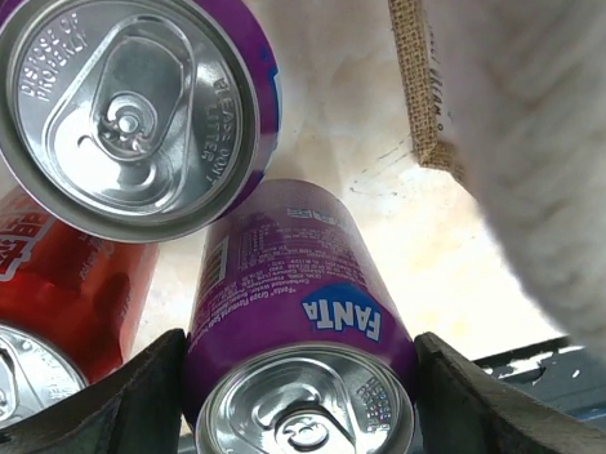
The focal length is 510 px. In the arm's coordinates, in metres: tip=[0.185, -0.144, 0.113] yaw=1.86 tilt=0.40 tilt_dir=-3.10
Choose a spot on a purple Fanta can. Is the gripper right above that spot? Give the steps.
Purple Fanta can: at (301, 365)
Spot straight below the gripper: (303, 346)
Offset right in the image ≈ -0.004 m
Offset up in the image ≈ 0.016 m (measured in the arm's xy plane; from this camera angle, the point appears below the landing spot)
Image right, in the arm's axes = (cos(yaw), sin(yaw)) = (cos(1.86), sin(1.86)) = (-0.285, 0.958)
Image up, in the arm's axes = (-sin(yaw), cos(yaw)) = (-0.958, -0.285)
Move = offset right × image right + offset up × image up = -0.004 × (-0.285, 0.958) + 0.016 × (-0.958, -0.285) = (-0.014, -0.008) m
Target = tip + move = (0.185, -0.144) + (-0.014, -0.008) = (0.171, -0.152) m
Distance to move = √((-0.014)² + (-0.008)²) = 0.016 m
Lined up (within 0.02 m)? 0.016 < 0.02, so yes
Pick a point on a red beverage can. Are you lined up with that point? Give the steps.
Red beverage can: at (23, 316)
Spot straight below the gripper: (303, 346)
Offset right in the image ≈ -0.072 m
Offset up in the image ≈ 0.020 m
Image right, in the arm's axes = (cos(yaw), sin(yaw)) = (cos(1.86), sin(1.86)) = (-0.285, 0.958)
Image up, in the arm's axes = (-sin(yaw), cos(yaw)) = (-0.958, -0.285)
Move = offset right × image right + offset up × image up = -0.072 × (-0.285, 0.958) + 0.020 × (-0.958, -0.285) = (0.001, -0.075) m
Target = tip + move = (0.185, -0.144) + (0.001, -0.075) = (0.186, -0.219) m
Distance to move = √(0.001² + (-0.075)²) = 0.075 m
Lined up (within 0.02 m)? 0.075 ≥ 0.02, so no
